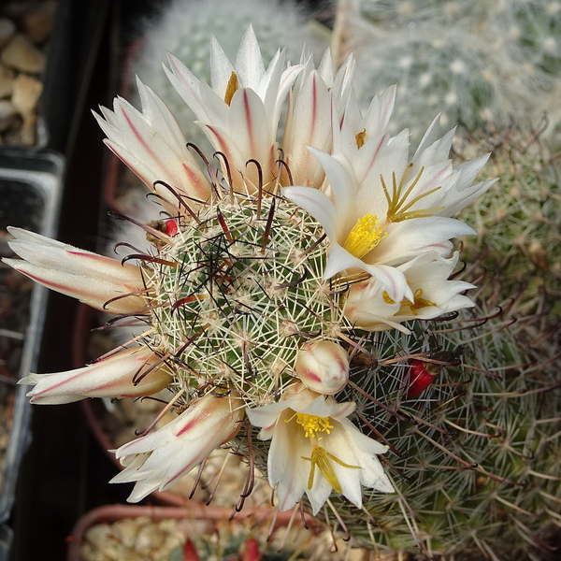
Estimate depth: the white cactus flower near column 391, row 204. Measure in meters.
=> In camera coordinates, the white cactus flower near column 391, row 204 has a depth of 0.154 meters.
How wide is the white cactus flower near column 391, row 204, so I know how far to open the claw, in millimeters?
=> The real width of the white cactus flower near column 391, row 204 is roughly 28 millimeters.
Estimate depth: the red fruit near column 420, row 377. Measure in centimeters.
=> The distance between the lens and the red fruit near column 420, row 377 is 16.6 centimeters.
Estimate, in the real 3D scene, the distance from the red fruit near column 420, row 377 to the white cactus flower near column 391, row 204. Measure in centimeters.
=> The distance of the red fruit near column 420, row 377 from the white cactus flower near column 391, row 204 is about 3.1 centimeters.
